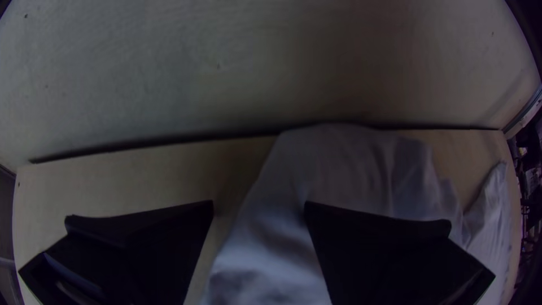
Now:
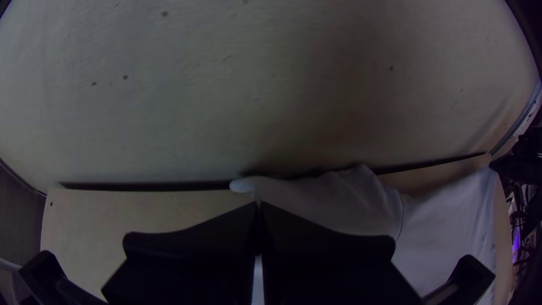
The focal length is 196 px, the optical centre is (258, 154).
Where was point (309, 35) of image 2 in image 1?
out of view
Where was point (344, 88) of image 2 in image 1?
out of view
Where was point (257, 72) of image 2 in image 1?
out of view
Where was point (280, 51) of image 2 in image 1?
out of view
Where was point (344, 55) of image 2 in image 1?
out of view
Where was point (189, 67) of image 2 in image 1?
out of view
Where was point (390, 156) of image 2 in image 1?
[416, 104]
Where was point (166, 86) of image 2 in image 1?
out of view
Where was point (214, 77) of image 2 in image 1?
out of view
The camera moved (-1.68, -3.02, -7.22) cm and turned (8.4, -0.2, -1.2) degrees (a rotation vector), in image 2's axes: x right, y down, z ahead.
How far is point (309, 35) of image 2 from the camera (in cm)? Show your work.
Same point in image 1: out of view, so can't triangulate
Estimated depth ≈ 10.1 cm
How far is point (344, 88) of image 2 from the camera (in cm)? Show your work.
Same point in image 1: out of view, so can't triangulate
Estimated depth ≈ 13.7 cm
